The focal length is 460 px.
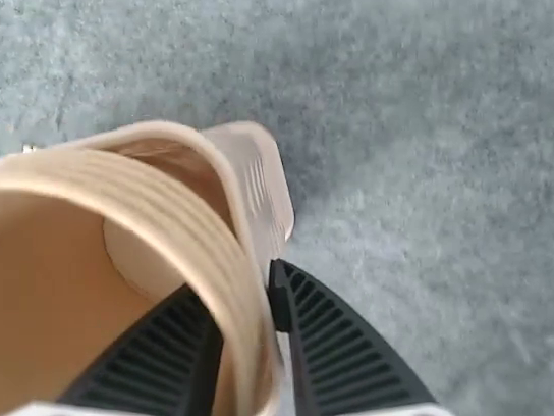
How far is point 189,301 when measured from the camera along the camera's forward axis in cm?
11.1

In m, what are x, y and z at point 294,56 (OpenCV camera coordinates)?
(0.010, -0.084, 0.253)

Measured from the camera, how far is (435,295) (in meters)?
0.248

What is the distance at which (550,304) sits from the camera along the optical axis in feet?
0.789

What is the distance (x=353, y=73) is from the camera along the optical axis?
0.249 m

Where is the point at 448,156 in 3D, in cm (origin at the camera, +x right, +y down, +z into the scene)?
(9.2, -2.8, 24.4)

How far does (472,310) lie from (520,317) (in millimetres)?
25

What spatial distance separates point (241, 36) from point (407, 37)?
91mm

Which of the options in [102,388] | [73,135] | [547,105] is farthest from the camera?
[73,135]

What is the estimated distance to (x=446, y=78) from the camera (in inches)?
9.57

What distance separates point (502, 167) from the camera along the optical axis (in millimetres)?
240

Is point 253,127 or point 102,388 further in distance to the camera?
point 253,127

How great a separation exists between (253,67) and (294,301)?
175 millimetres

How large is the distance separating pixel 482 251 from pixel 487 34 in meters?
0.115

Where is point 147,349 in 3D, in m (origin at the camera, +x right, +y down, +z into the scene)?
(-0.026, 0.029, 0.095)

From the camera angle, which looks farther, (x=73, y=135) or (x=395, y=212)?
(x=73, y=135)

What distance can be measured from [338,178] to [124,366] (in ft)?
0.589

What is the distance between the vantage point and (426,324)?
0.250m

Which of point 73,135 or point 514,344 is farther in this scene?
point 73,135

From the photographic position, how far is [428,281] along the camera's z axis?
0.815 ft

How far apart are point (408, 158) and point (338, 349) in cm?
17.1

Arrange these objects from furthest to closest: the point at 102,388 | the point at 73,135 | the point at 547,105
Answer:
the point at 73,135 > the point at 547,105 > the point at 102,388

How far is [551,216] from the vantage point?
0.783ft
